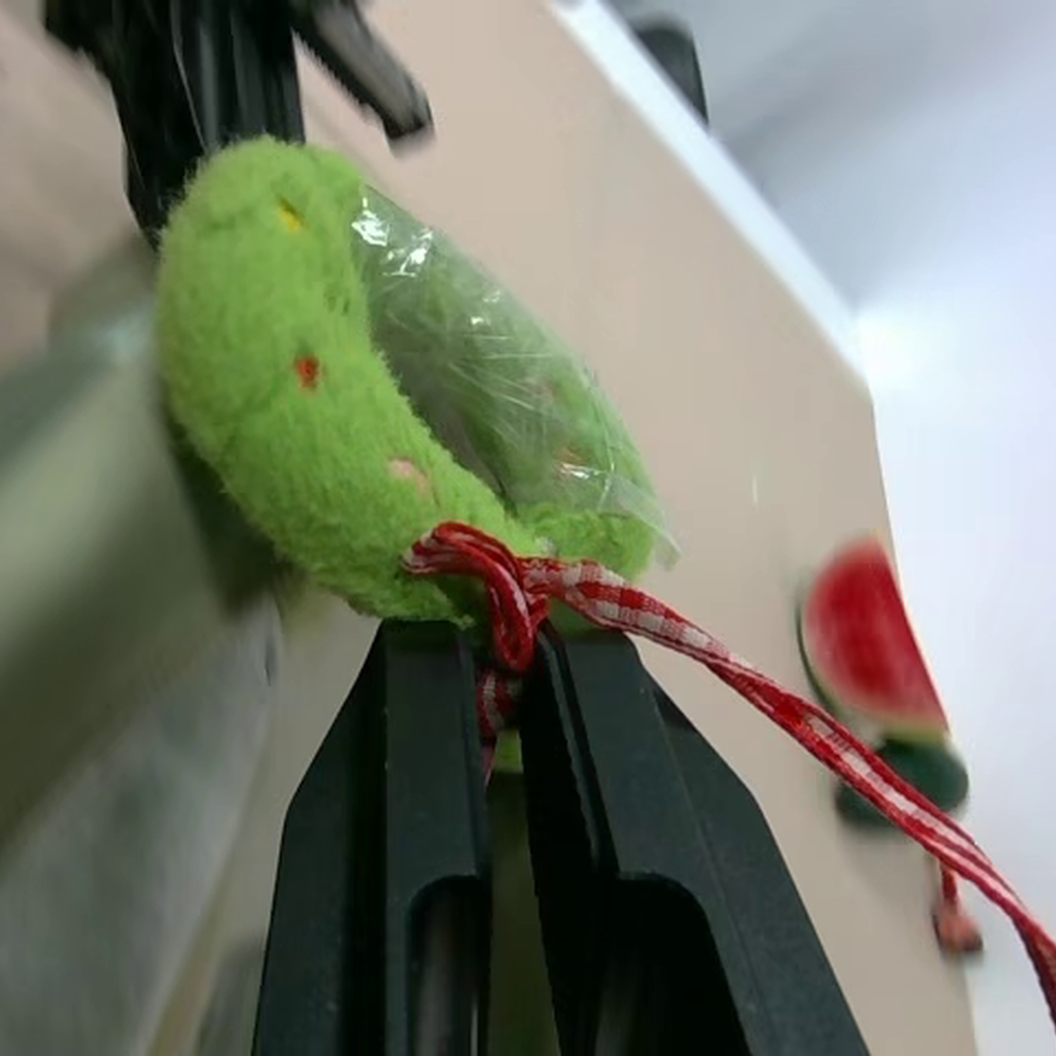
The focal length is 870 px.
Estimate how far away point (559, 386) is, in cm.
11.8
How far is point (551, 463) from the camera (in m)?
0.107
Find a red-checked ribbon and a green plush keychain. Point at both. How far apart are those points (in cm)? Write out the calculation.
Red-checked ribbon: at (522, 584), depth ≈ 8.5 cm
Green plush keychain: at (287, 394), depth ≈ 8.2 cm
Difference across the image ≈ 2.9 cm
Depth difference = 8.5 - 8.2 = 0.3 cm
Straight-line distance = √(difference across the image² + depth difference²) = √(2.9² + 0.3²) = 2.9 cm
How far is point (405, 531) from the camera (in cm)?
8.4
